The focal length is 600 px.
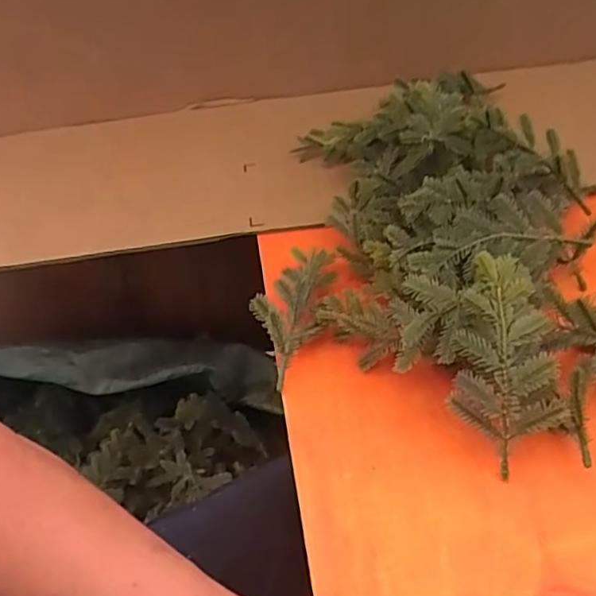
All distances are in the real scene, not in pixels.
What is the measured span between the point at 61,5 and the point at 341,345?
0.982 feet

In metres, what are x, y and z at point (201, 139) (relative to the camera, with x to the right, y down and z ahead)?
(-0.112, -0.184, 0.701)

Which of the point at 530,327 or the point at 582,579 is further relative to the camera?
the point at 530,327

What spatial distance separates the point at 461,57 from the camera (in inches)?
30.67

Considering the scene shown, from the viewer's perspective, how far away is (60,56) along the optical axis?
53.8 cm

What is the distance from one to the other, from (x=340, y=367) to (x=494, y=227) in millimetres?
133

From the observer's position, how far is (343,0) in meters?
0.646

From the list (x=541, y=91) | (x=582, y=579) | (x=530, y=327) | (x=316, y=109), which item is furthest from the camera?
(x=316, y=109)

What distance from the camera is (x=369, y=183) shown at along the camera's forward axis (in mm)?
474

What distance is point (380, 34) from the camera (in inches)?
28.82

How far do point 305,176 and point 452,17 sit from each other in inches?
12.04

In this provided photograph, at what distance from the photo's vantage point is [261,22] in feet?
2.065

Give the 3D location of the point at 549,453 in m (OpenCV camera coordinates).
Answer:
(0.141, 0.087, 0.338)

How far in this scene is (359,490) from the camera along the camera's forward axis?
33.0 cm

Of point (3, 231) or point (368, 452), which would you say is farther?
point (3, 231)

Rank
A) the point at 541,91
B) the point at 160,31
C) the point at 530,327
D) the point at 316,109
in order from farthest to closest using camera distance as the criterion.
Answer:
the point at 316,109
the point at 541,91
the point at 160,31
the point at 530,327

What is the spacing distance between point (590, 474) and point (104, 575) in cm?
25.5

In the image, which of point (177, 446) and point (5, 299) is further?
point (5, 299)

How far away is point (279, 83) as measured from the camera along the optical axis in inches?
30.88

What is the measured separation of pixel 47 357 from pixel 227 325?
0.239 metres

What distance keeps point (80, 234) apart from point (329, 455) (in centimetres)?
46.2

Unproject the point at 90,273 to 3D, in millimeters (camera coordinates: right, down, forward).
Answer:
(-257, -30, 744)

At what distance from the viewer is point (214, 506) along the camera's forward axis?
15.05 inches
